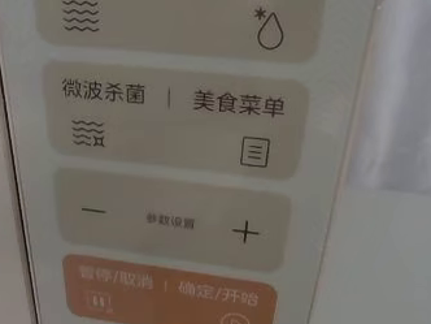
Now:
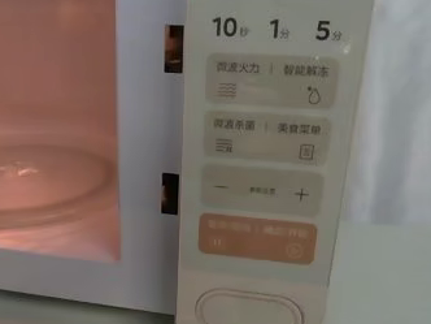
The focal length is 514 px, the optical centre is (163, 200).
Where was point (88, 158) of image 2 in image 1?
hidden
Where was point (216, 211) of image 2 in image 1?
[89, 252]
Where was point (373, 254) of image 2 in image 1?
[381, 241]
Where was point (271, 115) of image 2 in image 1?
[179, 73]
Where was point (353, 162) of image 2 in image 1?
[363, 104]
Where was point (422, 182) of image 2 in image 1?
out of view
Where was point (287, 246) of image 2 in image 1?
[222, 317]
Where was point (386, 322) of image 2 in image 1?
out of view
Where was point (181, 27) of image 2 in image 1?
out of view
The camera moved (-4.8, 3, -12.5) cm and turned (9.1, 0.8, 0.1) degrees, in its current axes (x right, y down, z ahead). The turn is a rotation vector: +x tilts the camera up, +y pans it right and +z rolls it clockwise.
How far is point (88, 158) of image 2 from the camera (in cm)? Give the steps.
Same point in image 1: hidden, so can't triangulate
Depth ~ 50.4 cm
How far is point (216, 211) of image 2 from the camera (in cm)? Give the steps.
Same point in image 1: (89, 252)
Lens distortion: small
Without the rotation = (89, 252) rotated by (-9.1, -0.8, -0.1) degrees = (80, 337)
Shift in x = 80 - 216 = -136 px
Pixels from centre = 80 - 163 = -83 px
Depth = (focal length * move right - pixels from centre * move ahead) / shift = (514 * (-4.8) - (-83) * (-12.5)) / (-136) = (-2467.2 - 1037.5) / (-136) = -3504.7 / (-136) = 25.8 cm
